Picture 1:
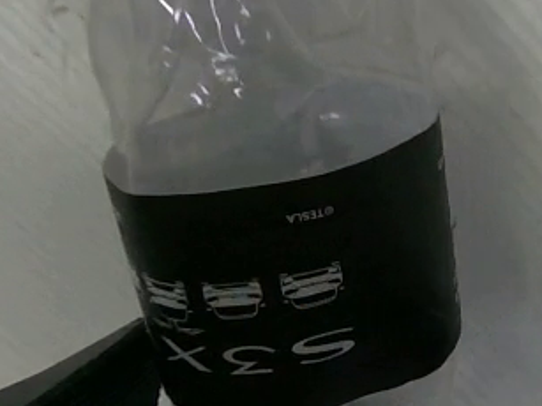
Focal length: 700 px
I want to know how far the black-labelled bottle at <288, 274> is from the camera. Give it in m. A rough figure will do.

0.11

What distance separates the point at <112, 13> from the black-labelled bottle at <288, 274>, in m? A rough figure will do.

0.09

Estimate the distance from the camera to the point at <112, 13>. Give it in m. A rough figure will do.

0.16

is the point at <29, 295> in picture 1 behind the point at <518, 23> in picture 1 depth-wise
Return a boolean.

true

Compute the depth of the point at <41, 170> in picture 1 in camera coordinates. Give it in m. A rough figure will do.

0.18

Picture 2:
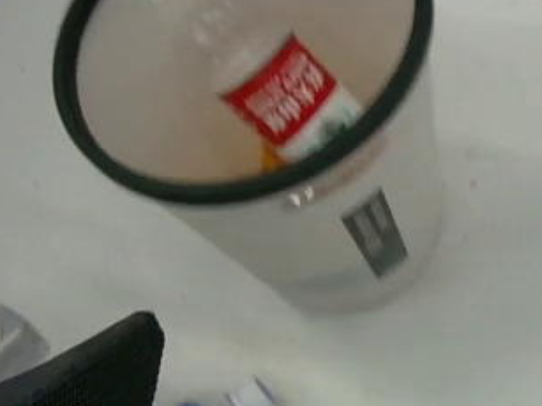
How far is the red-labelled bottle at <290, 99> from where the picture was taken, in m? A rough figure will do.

0.43

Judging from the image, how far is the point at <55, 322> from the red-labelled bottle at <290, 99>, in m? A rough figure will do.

0.30

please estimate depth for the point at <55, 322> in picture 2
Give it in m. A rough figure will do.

0.60

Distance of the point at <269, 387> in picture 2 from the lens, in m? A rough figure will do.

0.52

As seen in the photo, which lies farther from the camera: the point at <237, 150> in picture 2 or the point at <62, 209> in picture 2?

point at <62, 209> in picture 2

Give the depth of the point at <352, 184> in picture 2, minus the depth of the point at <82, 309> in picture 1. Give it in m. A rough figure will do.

0.15

